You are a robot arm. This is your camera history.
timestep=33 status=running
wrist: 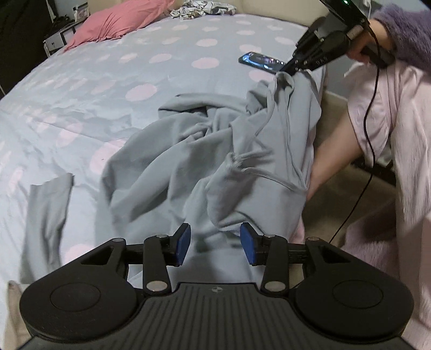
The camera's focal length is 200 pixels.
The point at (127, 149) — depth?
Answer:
Roughly 0.237 m
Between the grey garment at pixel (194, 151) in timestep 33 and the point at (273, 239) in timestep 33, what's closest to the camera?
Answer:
The point at (273, 239) in timestep 33
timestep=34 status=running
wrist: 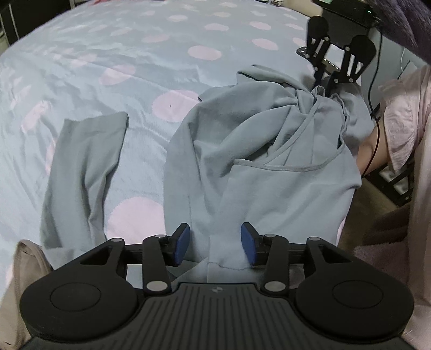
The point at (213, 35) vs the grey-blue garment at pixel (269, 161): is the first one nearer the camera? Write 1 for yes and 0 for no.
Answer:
0
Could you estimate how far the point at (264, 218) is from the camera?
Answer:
Roughly 0.161 m
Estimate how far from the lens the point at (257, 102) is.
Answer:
Roughly 0.234 m
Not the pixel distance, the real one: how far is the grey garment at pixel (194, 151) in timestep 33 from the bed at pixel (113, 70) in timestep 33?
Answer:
Roughly 0.479 m
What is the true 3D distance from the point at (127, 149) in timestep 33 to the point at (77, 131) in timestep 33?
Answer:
Roughly 0.192 m
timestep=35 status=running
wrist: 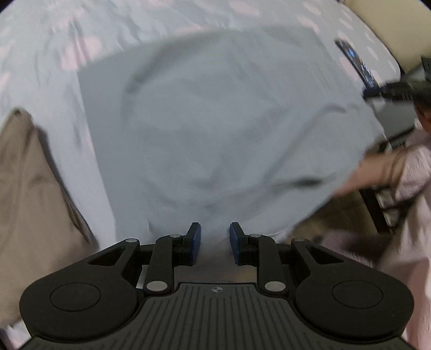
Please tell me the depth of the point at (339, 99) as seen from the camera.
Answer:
Roughly 0.275 m
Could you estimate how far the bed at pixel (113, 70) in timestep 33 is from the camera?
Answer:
Roughly 0.471 m
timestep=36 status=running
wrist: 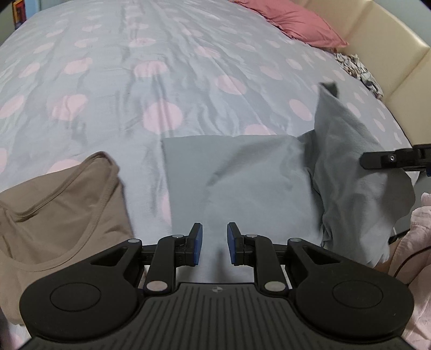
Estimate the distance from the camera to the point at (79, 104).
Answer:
Roughly 0.278 m
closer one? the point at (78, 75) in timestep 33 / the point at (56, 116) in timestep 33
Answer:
The point at (56, 116) in timestep 33
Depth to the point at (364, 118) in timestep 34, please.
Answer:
Roughly 0.250 m
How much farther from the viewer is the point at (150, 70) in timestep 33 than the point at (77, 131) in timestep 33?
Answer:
Roughly 0.116 m
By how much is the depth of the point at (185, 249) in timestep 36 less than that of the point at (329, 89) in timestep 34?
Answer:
0.173 m
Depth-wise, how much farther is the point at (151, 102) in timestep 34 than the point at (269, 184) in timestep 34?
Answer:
Roughly 0.088 m
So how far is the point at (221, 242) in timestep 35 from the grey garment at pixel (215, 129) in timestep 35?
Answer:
Roughly 0.112 m
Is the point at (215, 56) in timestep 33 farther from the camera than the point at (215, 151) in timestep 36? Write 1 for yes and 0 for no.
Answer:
1
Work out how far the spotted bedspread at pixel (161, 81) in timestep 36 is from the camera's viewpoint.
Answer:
Roughly 0.345 m
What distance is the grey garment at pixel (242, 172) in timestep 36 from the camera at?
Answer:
Roughly 0.292 m
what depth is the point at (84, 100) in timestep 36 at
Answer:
Roughly 0.284 m
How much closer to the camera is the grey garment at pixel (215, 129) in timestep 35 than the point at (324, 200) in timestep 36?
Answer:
0.069 m
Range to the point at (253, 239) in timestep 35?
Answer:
Roughly 0.108 m
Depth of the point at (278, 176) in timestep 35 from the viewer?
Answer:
Roughly 0.209 m
